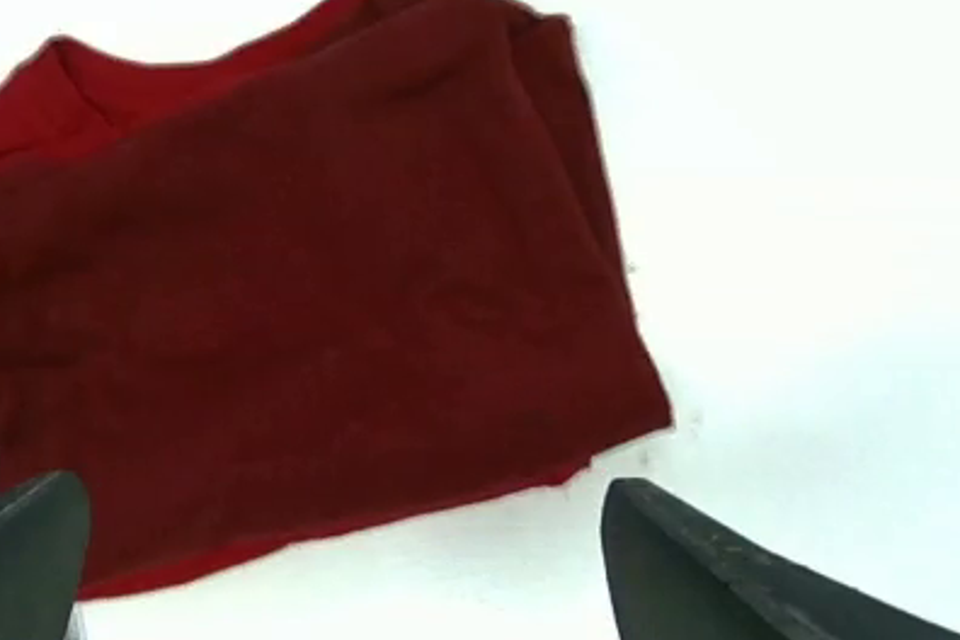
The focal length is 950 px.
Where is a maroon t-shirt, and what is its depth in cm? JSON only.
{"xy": [304, 287], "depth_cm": 41.6}
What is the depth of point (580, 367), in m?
0.40
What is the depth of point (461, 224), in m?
0.41
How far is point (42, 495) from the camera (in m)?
0.13
